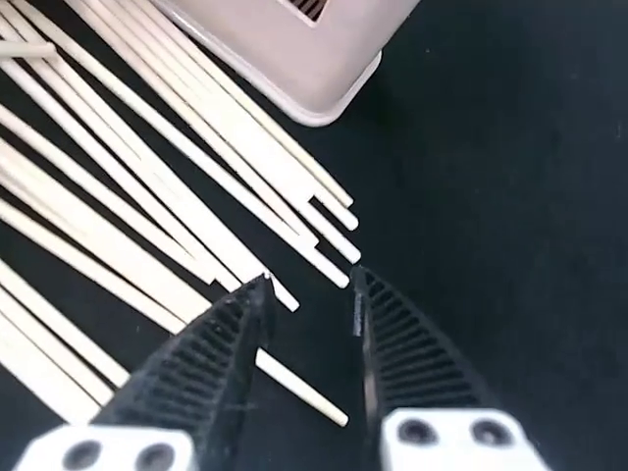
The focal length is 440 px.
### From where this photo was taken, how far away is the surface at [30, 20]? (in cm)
19.1 centimetres.

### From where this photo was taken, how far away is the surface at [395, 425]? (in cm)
7.8 centimetres.

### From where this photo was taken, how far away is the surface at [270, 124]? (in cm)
20.9 centimetres.

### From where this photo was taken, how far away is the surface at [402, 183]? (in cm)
22.6 centimetres.

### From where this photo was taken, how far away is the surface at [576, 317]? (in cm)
23.7 centimetres.

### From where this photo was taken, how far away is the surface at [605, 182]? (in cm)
26.7 centimetres.

